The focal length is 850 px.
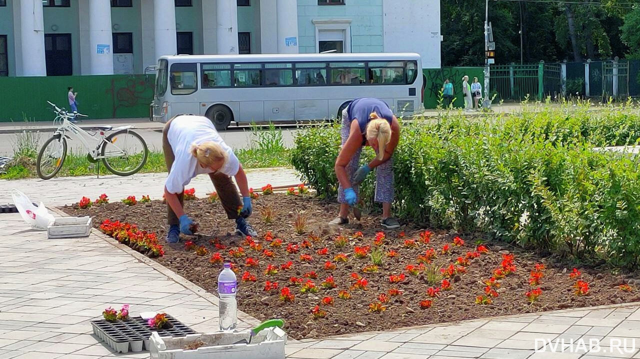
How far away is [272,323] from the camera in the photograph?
4.64 meters

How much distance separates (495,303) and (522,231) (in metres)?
1.72

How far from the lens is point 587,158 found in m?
6.93

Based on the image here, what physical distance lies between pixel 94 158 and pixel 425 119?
21.3ft

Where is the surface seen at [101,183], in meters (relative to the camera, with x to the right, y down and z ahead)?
(-3.43, 0.07, 13.36)

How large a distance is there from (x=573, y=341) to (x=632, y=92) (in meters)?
40.4

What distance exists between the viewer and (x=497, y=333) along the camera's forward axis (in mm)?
4977

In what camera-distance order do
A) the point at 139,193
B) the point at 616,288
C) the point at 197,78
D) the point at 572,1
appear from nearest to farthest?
the point at 616,288 < the point at 139,193 < the point at 197,78 < the point at 572,1

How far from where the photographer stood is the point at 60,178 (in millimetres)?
14250

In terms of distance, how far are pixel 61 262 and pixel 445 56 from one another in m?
57.7

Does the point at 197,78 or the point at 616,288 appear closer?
the point at 616,288

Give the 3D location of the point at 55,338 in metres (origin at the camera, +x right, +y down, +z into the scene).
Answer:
(-1.59, 0.96, 5.14)

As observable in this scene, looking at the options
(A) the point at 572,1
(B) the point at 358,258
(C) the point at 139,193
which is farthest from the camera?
(A) the point at 572,1

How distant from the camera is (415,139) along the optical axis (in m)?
8.84

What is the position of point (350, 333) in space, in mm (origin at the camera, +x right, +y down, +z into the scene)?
(183, 929, 5148)

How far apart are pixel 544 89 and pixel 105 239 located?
127 ft

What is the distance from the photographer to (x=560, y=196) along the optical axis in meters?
6.78

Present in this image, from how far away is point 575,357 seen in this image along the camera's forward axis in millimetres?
4488

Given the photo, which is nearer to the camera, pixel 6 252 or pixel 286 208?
pixel 6 252

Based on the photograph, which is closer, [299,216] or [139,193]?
[299,216]

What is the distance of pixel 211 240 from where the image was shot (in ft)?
26.0

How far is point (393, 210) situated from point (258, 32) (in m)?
33.3

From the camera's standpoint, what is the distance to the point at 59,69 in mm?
39312
